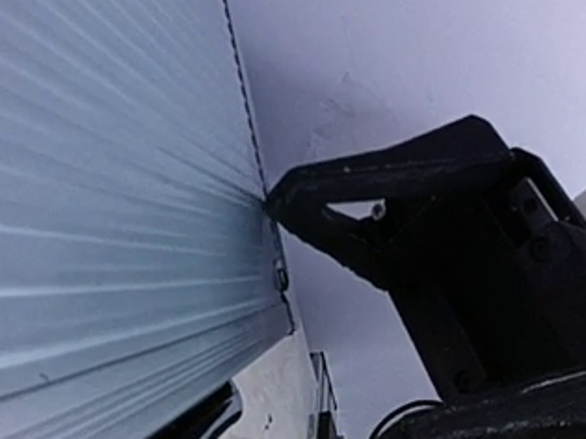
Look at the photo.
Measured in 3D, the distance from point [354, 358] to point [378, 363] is 0.029 meters.
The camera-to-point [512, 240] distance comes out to 0.203 meters.
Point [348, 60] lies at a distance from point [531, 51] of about 0.191 meters.
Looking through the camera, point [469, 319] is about 0.206 meters away.
